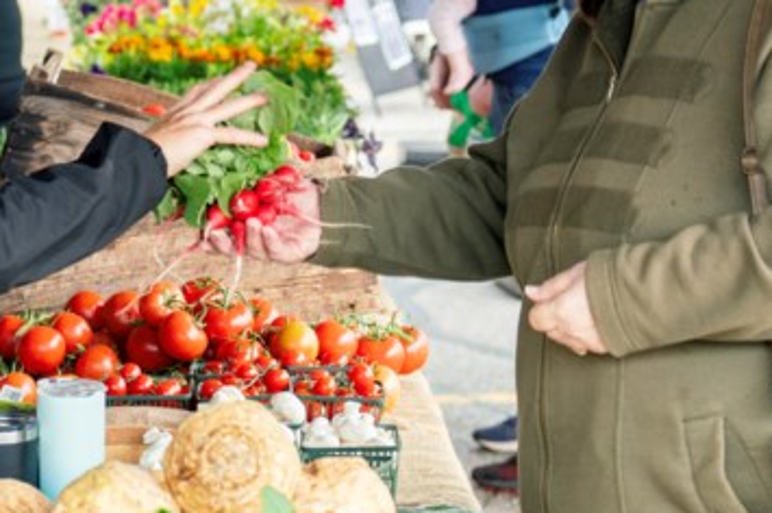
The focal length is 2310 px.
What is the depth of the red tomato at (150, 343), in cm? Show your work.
Edges: (126, 359), (177, 359)
Physical size ≈ 9.9 cm
Size in the image = 177 − 126 = 51 px
Distance = focal length × physical size ÷ size in the image = 2310 × 9.9 ÷ 51 = 448.4 cm
